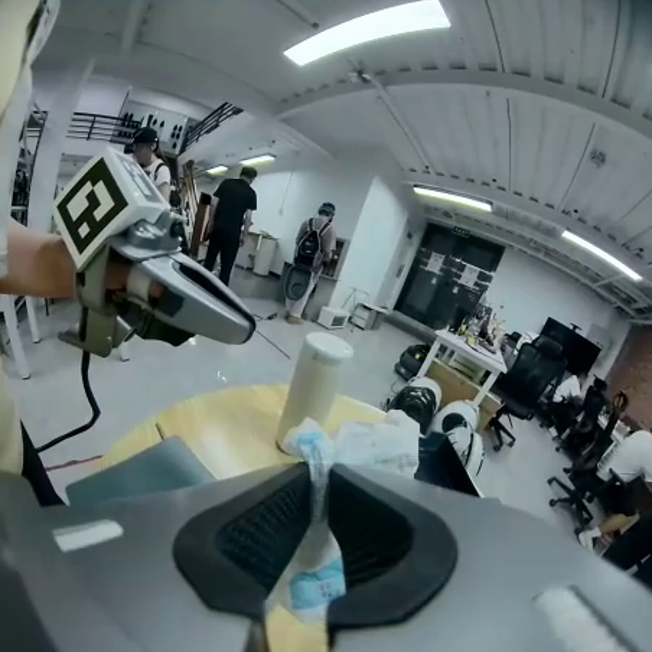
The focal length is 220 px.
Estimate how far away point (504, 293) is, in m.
3.59
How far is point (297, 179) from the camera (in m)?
3.52
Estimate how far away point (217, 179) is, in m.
4.82
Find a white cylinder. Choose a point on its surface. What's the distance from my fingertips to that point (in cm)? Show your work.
Where the fingertips would meet: pixel (309, 460), depth ~ 10.7 cm
White cylinder: pixel (316, 384), depth ~ 24.6 cm
Forward = object depth - fingertip depth = 24.6 - 10.7 = 13.9 cm
Right of the fingertips ~ 0.0 cm
Down from the fingertips ~ -2.3 cm
Total distance = sqrt(forward**2 + right**2 + down**2) = sqrt(13.9**2 + 0.0**2 + (-2.3)**2) = 14.1 cm
